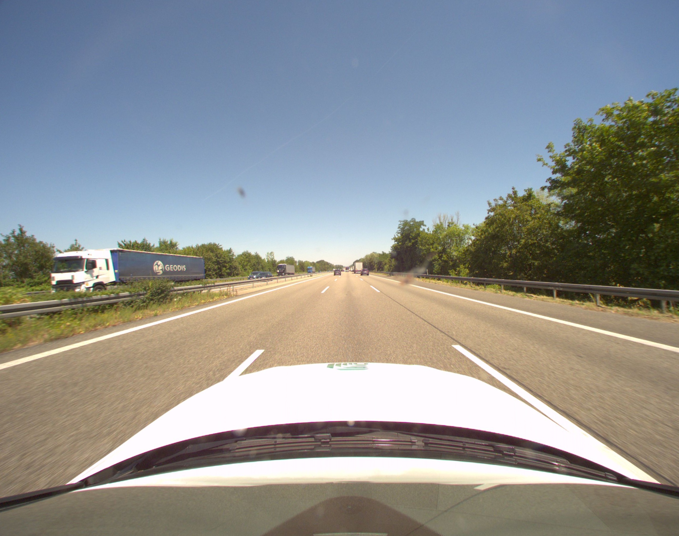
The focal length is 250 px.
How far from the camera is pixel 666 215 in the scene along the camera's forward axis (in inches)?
436

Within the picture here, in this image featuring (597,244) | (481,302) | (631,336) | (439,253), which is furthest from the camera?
(439,253)

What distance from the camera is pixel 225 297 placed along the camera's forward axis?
45.8 ft

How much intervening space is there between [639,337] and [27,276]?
145 ft

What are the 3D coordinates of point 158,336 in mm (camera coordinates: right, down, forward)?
(-4347, 1622, 5936)

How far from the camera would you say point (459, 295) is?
14065mm

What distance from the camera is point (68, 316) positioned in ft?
22.0

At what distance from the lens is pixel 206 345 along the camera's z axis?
16.8 feet

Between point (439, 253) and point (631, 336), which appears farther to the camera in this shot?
point (439, 253)

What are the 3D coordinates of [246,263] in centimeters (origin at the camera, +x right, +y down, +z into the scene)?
(-3013, -95, 7846)

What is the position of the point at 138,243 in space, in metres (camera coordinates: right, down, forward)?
(-30.44, -3.44, 37.61)

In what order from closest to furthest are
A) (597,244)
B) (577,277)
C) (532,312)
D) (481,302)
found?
1. (532,312)
2. (481,302)
3. (597,244)
4. (577,277)

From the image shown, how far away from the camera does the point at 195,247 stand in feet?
181

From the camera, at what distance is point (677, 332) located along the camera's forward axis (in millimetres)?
5695

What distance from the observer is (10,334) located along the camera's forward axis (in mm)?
5726

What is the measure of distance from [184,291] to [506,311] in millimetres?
13926

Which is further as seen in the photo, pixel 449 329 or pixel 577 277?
pixel 577 277

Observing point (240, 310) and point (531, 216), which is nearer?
point (240, 310)

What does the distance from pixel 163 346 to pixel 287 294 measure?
10304mm

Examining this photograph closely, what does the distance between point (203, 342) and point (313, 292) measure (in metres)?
11.2

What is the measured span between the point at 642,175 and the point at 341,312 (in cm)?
1471

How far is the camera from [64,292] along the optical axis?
7443 millimetres

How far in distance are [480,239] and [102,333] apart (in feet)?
89.4
